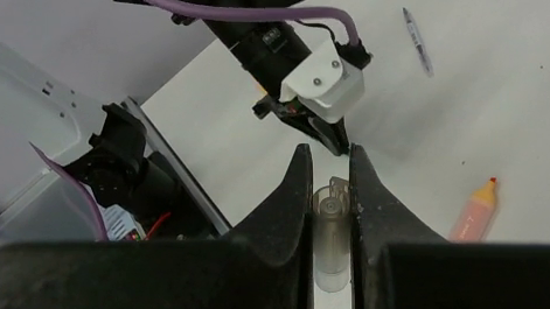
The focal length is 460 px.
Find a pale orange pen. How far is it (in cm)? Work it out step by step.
Pixel: (477, 210)
Edge pixels: (465, 205), (493, 219)
Size in the image = √((493 − 465)² + (219 − 205)²) = 31 px
True size ≈ 2.6 cm
Distance = focal length × true size ÷ size in the image = 460 × 2.6 ÷ 31 = 38.6 cm
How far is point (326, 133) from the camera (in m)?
0.45
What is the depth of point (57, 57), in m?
0.73
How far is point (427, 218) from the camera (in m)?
0.42
